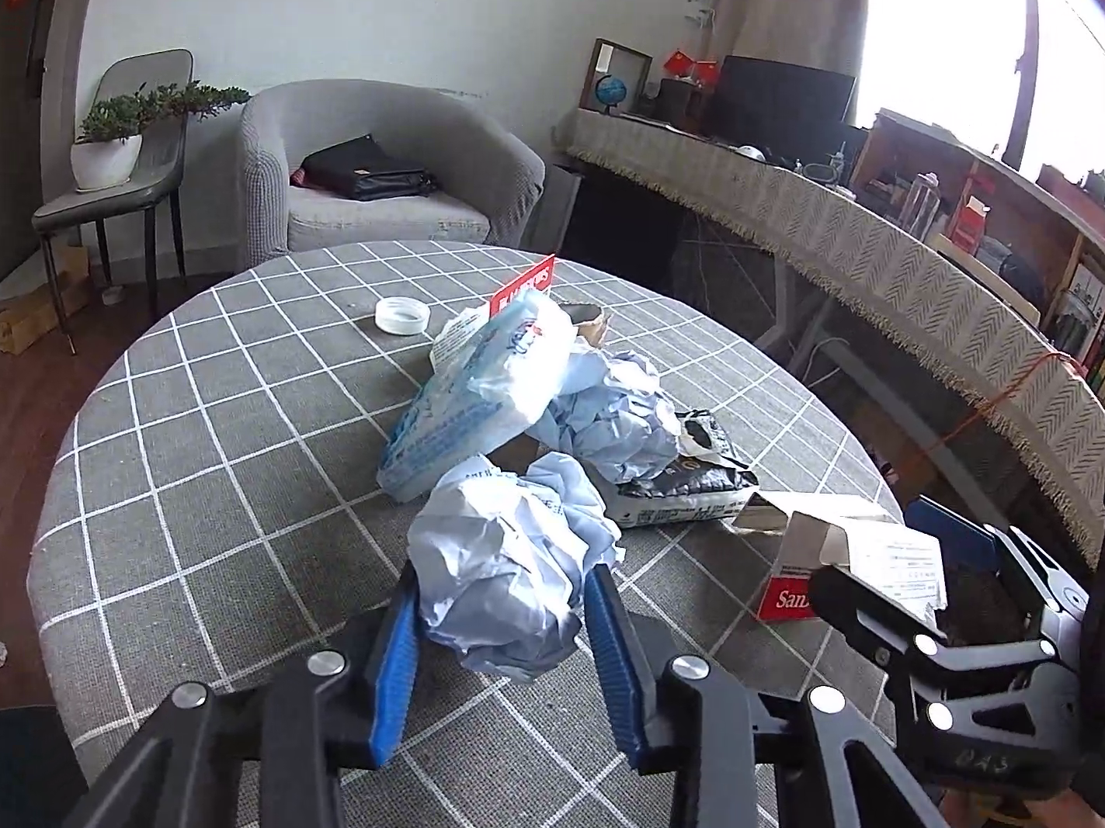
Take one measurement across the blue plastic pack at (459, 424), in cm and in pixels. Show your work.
True span ≈ 8.7 cm
Endpoints: (390, 496), (566, 313)
Apparent span = √((566 − 390)² + (496 − 313)²) = 254 px
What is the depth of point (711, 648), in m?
0.15
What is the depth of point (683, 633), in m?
0.15
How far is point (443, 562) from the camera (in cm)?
10.1
